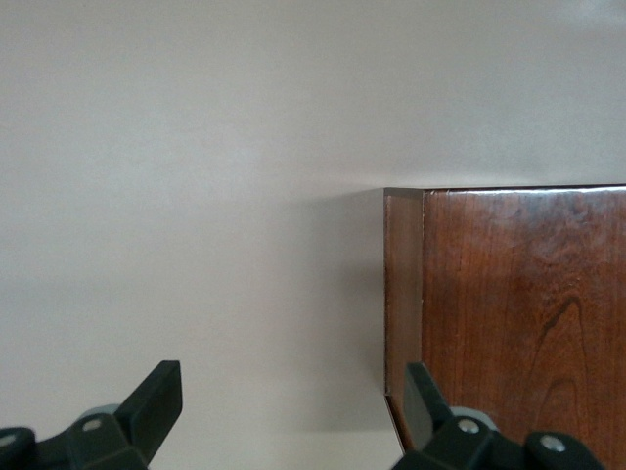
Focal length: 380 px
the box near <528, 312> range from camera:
393 millimeters.
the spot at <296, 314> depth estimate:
613 millimeters.
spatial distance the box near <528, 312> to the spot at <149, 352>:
556 millimeters.
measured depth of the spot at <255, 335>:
617 millimeters.
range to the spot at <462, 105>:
570 millimeters.
